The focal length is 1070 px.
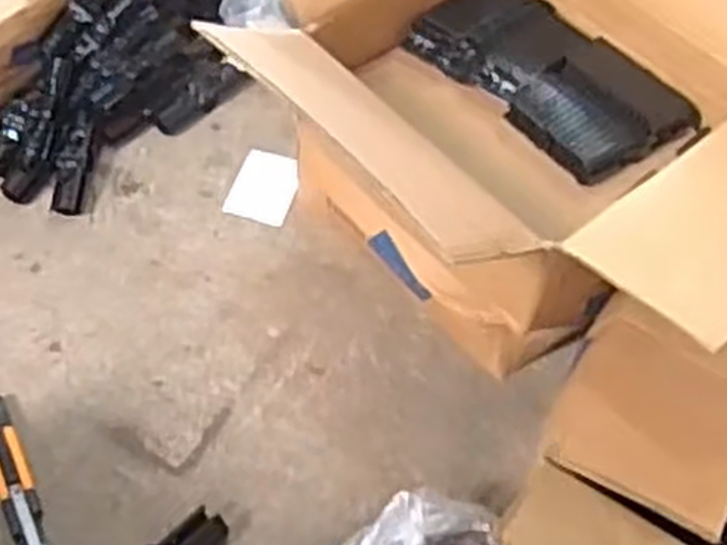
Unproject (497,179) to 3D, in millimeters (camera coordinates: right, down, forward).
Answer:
(120, -85, 984)

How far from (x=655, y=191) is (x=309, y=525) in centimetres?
40.2

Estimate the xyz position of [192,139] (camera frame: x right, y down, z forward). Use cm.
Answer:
(-19.5, -15.2, 120.4)

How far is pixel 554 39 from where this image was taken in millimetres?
1076

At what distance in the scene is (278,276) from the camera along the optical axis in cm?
110.9

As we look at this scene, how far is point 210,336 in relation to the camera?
3.440 feet

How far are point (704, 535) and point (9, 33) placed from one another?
84.5 centimetres

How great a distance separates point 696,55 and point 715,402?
0.310 m

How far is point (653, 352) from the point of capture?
36.22 inches

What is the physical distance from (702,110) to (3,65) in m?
0.730

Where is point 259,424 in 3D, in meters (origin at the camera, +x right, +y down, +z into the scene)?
(-0.098, 0.140, 0.999)

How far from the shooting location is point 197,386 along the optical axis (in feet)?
3.327

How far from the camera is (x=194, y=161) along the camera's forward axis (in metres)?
1.186

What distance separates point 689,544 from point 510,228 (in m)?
0.254

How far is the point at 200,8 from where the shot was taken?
128.1 cm

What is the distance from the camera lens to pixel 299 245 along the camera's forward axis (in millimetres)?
1137

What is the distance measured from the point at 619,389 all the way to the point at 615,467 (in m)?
0.074

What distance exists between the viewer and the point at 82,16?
1.174 metres
